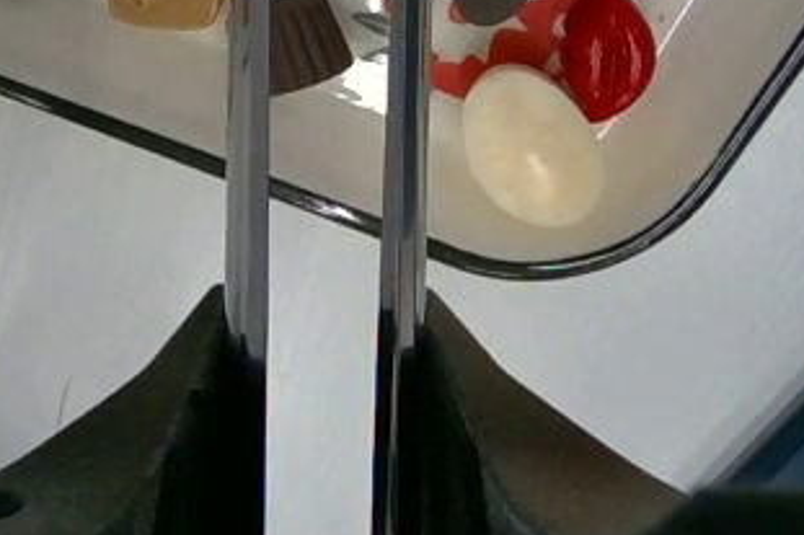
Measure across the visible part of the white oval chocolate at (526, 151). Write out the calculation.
Real size ≈ 2.7 cm
Endpoints: (480, 185), (581, 113)
Size in pixels = √((581 - 480)² + (185 - 113)²) = 124 px
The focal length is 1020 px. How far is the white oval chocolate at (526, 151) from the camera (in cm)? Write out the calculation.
Depth = focal length × real size / size in pixels = 1020 × 2.7 / 124 = 22.2 cm
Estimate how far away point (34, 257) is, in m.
0.262
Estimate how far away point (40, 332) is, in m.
0.276
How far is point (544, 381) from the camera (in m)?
0.277
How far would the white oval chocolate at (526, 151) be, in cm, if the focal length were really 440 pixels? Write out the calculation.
Depth = focal length × real size / size in pixels = 440 × 2.7 / 124 = 9.6 cm
